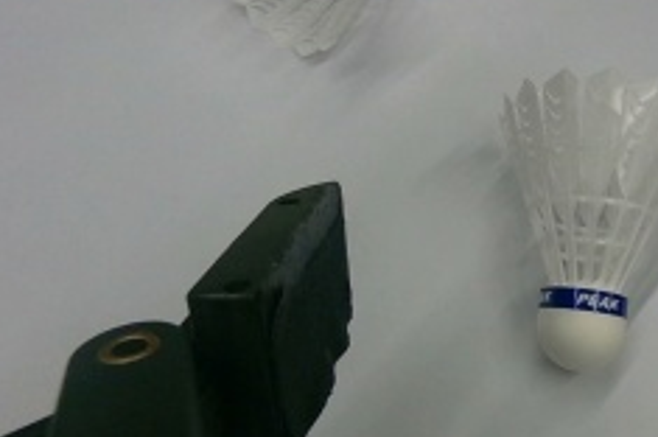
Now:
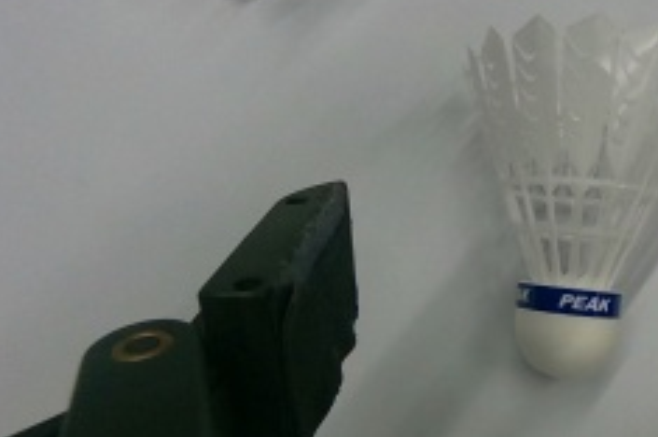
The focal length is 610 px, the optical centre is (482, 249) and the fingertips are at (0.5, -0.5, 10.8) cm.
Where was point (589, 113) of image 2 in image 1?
[604, 145]
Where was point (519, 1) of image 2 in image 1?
[544, 67]
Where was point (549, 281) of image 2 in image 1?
[567, 283]
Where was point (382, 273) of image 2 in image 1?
[418, 285]
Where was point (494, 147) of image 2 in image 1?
[523, 176]
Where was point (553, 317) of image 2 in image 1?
[570, 314]
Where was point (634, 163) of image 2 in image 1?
[639, 188]
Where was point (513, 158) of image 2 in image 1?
[540, 183]
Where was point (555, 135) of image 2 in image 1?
[576, 162]
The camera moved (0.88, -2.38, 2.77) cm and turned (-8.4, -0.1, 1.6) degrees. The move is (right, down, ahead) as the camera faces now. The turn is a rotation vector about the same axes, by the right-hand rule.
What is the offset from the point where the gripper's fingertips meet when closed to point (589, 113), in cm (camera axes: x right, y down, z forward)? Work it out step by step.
Same point in image 1: (604, 145)
Lens distortion: small
With the camera's turn undone = (604, 145) rotated by (8.4, 0.1, -1.6) degrees = (605, 46)
Parallax in y = 46 - 113 = -67 px
Pixels from centre = 46 - 249 = -203 px
Depth = (focal length · move down - pixels from centre · move ahead) / parallax = (610 · (-2.38) - (-203) · 2.77) / (-67) = (-1451.8 - (-562.31)) / (-67) = -889.49 / (-67) = 13.3 cm
Right of the camera = (x - centre x) · depth / focal length = (589 - 482) · 13.3 / 610 = 2.3 cm
Down from the camera = (y - centre y) · depth / focal length = (113 - 249) · 13.3 / 610 = -3.0 cm
From the fingertips = (right, down, depth) - fingertips = (2.3, -3.0, 13.3) - (0.5, -0.5, 10.8) = (1.8, -2.5, 2.5) cm
Between the fingers? no
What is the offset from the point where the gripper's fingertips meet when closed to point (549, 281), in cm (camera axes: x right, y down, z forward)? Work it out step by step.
Same point in image 1: (567, 283)
Lens distortion: small
With the camera's turn undone = (567, 283) rotated by (8.4, 0.1, -1.6) degrees = (568, 191)
Parallax in y = 191 - 281 = -90 px
Pixels from centre = 191 - 249 = -58 px
Depth = (focal length · move down - pixels from centre · move ahead) / parallax = (610 · (-2.38) - (-58) · 2.77) / (-90) = (-1451.8 - (-160.66)) / (-90) = -1291.14 / (-90) = 14.3 cm
Right of the camera = (x - centre x) · depth / focal length = (549 - 482) · 14.3 / 610 = 1.6 cm
Down from the camera = (y - centre y) · depth / focal length = (281 - 249) · 14.3 / 610 = 0.8 cm
From the fingertips = (right, down, depth) - fingertips = (1.6, 0.8, 14.3) - (0.5, -0.5, 10.8) = (1.1, 1.3, 3.5) cm
Between the fingers? no
